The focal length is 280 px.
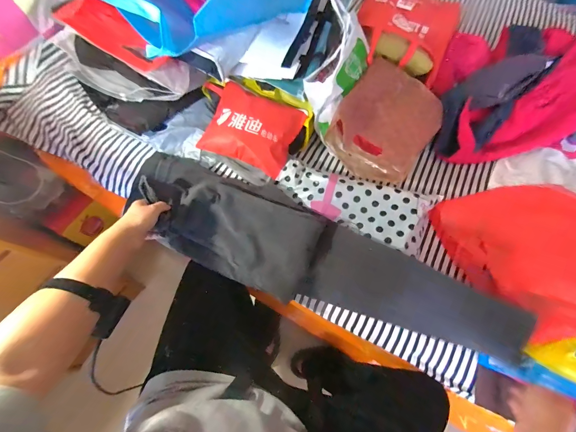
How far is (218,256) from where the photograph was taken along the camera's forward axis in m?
0.634

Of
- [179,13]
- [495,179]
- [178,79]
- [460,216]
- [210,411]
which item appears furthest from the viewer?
[495,179]

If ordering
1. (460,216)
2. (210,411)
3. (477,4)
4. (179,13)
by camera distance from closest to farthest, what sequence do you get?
(210,411) → (179,13) → (460,216) → (477,4)

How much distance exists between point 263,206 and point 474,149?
0.649 metres

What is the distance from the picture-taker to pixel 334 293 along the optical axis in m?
0.649

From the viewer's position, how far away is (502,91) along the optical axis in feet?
2.737

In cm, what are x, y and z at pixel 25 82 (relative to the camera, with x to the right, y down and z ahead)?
(-76.3, -38.9, 80.0)

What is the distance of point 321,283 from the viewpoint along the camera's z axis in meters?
0.650

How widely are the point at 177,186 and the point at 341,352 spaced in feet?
1.726

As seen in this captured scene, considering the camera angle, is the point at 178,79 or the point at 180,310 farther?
the point at 178,79

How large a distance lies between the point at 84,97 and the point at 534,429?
1234 millimetres

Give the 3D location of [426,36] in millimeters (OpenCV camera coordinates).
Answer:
(449, -583, 893)

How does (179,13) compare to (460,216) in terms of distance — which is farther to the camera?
(460,216)

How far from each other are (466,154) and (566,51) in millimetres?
449

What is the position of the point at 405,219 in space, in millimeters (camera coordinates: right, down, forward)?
(277, 9, 646)

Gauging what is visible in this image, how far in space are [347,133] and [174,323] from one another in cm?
57.8

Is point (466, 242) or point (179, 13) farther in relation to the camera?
point (466, 242)

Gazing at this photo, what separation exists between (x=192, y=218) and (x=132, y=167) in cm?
26.2

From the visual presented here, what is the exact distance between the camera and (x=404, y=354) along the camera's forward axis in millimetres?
612

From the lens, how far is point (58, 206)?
2.695ft

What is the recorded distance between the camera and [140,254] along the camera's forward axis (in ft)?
3.214

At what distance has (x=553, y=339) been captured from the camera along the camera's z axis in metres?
0.551

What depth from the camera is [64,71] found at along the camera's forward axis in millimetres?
794
